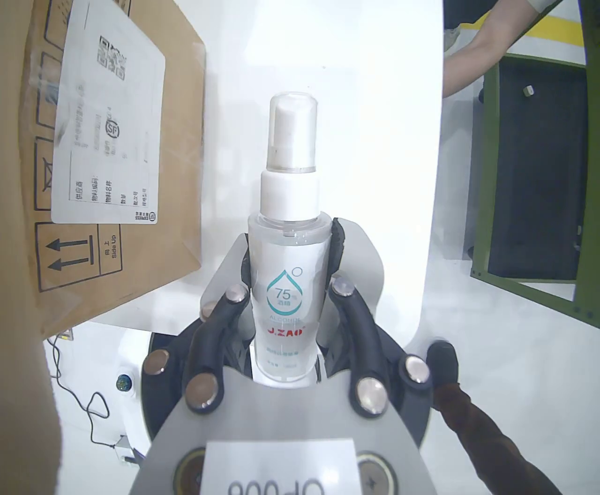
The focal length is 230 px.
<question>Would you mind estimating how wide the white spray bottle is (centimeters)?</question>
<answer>3.7</answer>
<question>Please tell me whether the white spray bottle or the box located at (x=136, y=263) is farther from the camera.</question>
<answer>box</answer>
